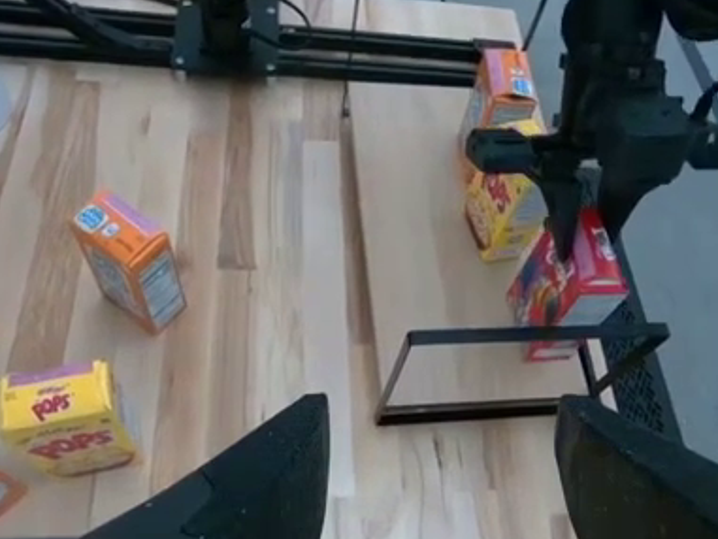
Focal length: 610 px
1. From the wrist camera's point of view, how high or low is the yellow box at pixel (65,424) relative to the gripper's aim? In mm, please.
Estimate: 159 mm down.
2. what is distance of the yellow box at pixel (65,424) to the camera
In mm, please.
About 420 mm from the camera.
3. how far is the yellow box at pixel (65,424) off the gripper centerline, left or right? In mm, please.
For the yellow box at pixel (65,424): 235 mm left.
